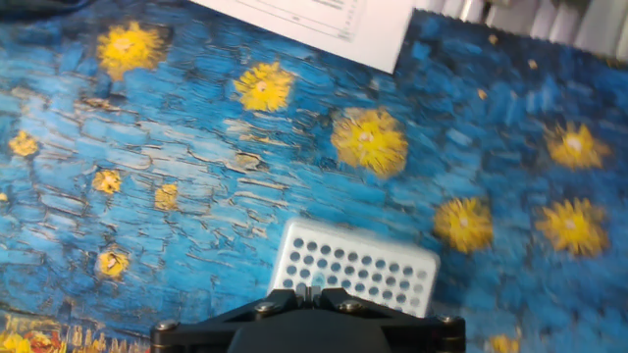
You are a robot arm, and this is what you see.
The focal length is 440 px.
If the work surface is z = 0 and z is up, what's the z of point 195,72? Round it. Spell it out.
Zero centimetres

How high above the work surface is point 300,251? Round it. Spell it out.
Five centimetres

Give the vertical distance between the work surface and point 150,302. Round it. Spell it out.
Zero centimetres

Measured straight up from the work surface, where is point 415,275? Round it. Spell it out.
Six centimetres

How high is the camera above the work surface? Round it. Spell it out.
Thirty-nine centimetres

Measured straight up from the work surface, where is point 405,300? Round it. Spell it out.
Six centimetres

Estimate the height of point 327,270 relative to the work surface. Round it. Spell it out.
Six centimetres

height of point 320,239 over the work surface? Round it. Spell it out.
Five centimetres

